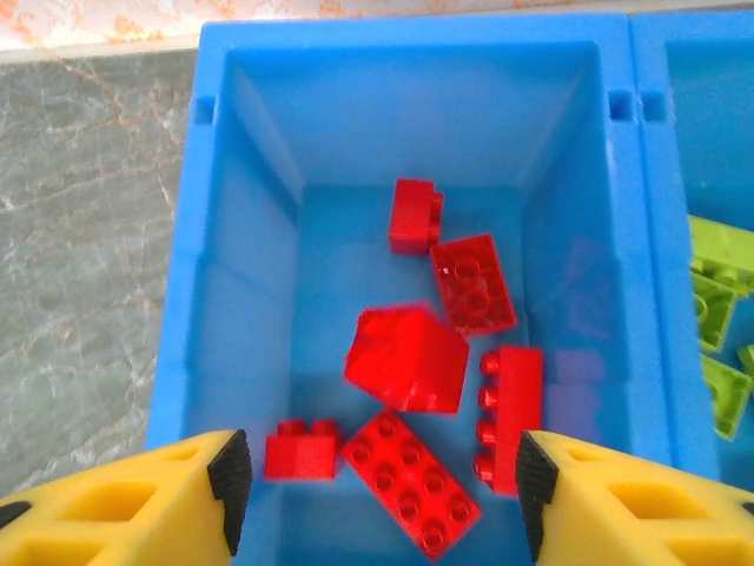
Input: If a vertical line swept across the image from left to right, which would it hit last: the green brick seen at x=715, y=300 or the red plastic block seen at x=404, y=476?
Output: The green brick
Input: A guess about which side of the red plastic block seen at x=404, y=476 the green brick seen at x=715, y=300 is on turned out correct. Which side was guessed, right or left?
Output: Right
